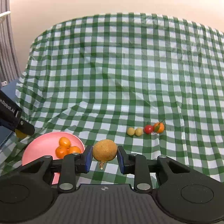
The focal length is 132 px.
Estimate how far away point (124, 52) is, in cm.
56.6
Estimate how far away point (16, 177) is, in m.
0.055
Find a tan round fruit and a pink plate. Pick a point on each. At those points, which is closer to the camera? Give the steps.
Tan round fruit: pixel (105, 150), depth ≈ 13.2 cm
Pink plate: pixel (36, 149), depth ≈ 37.9 cm
Depths: 13.2 < 37.9
Answer: tan round fruit
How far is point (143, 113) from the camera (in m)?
0.517
